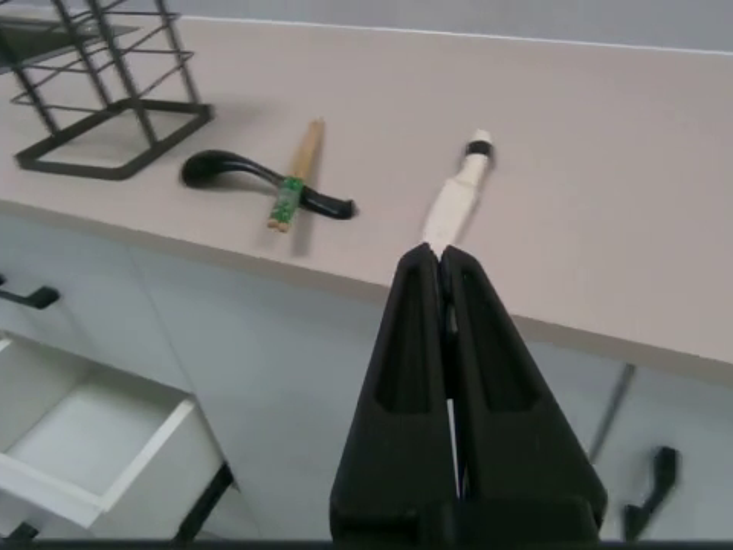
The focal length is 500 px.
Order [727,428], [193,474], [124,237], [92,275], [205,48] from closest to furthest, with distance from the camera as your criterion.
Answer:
1. [727,428]
2. [124,237]
3. [92,275]
4. [193,474]
5. [205,48]

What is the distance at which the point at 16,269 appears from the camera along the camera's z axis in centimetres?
53.7

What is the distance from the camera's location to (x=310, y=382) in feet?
1.45

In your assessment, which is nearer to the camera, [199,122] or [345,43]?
[199,122]

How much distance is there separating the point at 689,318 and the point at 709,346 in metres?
0.02

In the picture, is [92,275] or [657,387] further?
[92,275]

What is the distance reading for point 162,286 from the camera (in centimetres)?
44.0

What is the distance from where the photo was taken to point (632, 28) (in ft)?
2.24

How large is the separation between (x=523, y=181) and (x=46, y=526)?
594 millimetres

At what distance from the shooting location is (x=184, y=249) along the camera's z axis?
37.3 cm

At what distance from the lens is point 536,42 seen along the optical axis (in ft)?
2.42

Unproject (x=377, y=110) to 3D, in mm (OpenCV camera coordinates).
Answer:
(12, -181, 546)

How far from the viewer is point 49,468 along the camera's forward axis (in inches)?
27.46

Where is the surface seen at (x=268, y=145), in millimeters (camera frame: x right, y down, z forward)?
(-95, -125, 487)

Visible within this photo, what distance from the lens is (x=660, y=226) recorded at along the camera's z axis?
34.7 centimetres

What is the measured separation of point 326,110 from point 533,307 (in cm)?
36.1

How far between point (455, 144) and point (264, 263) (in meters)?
0.23

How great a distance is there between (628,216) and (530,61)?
393 mm

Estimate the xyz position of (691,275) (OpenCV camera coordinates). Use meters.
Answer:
(0.209, 0.001, 0.304)

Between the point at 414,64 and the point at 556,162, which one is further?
the point at 414,64

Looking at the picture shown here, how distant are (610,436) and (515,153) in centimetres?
25.3

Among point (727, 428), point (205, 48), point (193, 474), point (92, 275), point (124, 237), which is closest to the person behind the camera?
point (727, 428)

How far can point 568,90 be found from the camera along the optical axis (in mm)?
574
